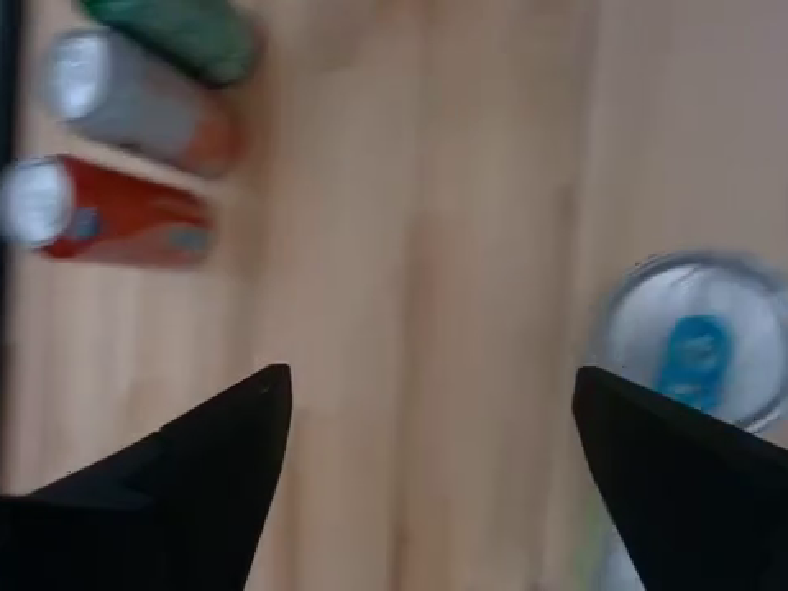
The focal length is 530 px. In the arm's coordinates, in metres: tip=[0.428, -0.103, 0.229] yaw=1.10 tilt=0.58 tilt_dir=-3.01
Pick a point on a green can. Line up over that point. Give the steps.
Green can: pixel (197, 32)
Where the gripper would land: (539, 373)
Error right in the picture ≈ -0.197 m
Error up in the picture ≈ 0.219 m
Picture right, in the arm's axes = (cos(yaw), sin(yaw)) = (cos(1.10), sin(1.10)) = (0.454, 0.891)
Picture up, in the arm's axes = (-sin(yaw), cos(yaw)) = (-0.891, 0.454)
Move = error right × picture right + error up × picture up = -0.197 × (0.454, 0.891) + 0.219 × (-0.891, 0.454) = (-0.285, -0.076) m
New position = tip + move = (0.428, -0.103) + (-0.285, -0.076) = (0.143, -0.179) m
Distance to move = √((-0.285)² + (-0.076)²) = 0.295 m
Lined up before the move (within 0.02 m)? 0.295 ≥ 0.02, so no
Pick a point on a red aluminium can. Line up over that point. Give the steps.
Red aluminium can: pixel (81, 212)
Where the gripper would land: (539, 373)
Error right in the picture ≈ -0.238 m
Error up in the picture ≈ 0.092 m
Picture right, in the arm's axes = (cos(yaw), sin(yaw)) = (cos(1.10), sin(1.10)) = (0.454, 0.891)
Picture up, in the arm's axes = (-sin(yaw), cos(yaw)) = (-0.891, 0.454)
Move = error right × picture right + error up × picture up = -0.238 × (0.454, 0.891) + 0.092 × (-0.891, 0.454) = (-0.190, -0.170) m
New position = tip + move = (0.428, -0.103) + (-0.190, -0.170) = (0.238, -0.273) m
Distance to move = √((-0.190)² + (-0.170)²) = 0.255 m
Lined up before the move (within 0.02 m)? 0.255 ≥ 0.02, so no
